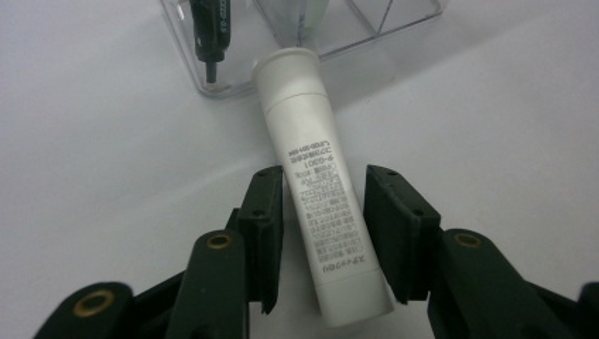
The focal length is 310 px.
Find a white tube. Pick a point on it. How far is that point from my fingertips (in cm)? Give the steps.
Where the fingertips would meet: at (325, 190), depth ≈ 11.4 cm
White tube: at (348, 277), depth ≈ 8.7 cm
Ahead = object depth - fingertip depth = 8.7 - 11.4 = -2.7 cm
Right of the fingertips ≈ 0.4 cm
Down from the fingertips ≈ 2.3 cm
Straight-line distance = √(ahead² + right² + down²) = √((-2.7)² + 0.4² + 2.3²) = 3.6 cm
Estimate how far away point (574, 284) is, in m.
0.11
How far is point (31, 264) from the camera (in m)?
0.10
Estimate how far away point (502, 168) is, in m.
0.12
